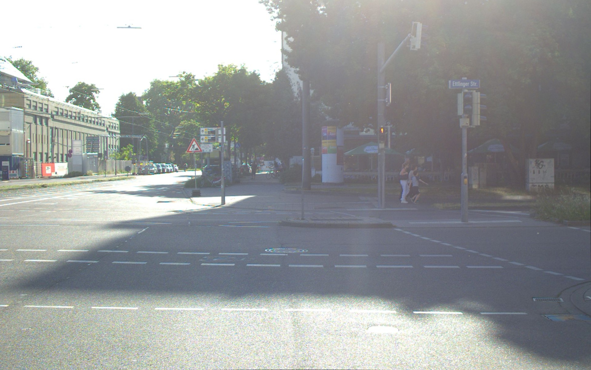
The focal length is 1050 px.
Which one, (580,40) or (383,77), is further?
(383,77)

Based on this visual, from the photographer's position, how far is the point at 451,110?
4410cm

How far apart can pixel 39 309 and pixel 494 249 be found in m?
10.3

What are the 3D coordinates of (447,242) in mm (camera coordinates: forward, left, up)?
(20674, -3009, -1190)

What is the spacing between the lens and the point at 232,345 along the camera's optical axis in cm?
920

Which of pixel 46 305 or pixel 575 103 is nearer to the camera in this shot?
pixel 46 305

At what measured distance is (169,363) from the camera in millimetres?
8452

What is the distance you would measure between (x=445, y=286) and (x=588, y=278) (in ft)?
7.61

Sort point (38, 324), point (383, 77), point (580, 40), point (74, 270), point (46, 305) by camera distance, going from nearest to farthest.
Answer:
point (38, 324) < point (46, 305) < point (74, 270) < point (580, 40) < point (383, 77)

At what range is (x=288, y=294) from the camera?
12.9 m

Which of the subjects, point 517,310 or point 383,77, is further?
point 383,77

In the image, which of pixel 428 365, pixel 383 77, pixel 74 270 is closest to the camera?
pixel 428 365

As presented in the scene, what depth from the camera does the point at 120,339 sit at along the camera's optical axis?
375 inches

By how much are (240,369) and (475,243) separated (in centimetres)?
1301

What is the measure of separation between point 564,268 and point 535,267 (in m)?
0.50

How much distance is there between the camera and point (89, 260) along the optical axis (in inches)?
659

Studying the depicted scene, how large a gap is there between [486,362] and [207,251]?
10.3m

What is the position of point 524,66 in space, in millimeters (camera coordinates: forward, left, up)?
(42948, -9414, 4647)

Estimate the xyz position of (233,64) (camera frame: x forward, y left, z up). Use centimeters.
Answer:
(7979, 454, 876)

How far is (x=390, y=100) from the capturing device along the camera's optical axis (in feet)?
133

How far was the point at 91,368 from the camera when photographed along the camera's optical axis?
8036 mm

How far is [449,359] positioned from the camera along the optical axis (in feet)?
28.9

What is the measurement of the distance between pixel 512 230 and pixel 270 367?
15.9 metres
